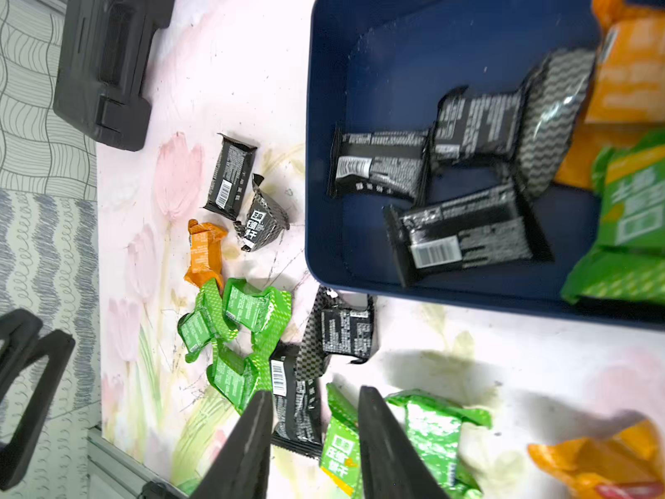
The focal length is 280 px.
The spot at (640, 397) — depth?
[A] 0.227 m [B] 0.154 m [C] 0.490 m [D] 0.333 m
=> B
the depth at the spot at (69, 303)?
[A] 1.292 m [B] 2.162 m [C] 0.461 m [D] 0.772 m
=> C
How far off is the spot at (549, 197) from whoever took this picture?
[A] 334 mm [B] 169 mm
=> B
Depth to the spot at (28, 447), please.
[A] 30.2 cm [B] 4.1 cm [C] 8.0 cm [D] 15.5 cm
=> D
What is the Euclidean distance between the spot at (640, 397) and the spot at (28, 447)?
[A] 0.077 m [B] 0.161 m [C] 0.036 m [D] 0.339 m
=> D
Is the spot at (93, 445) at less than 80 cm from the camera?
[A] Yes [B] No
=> A
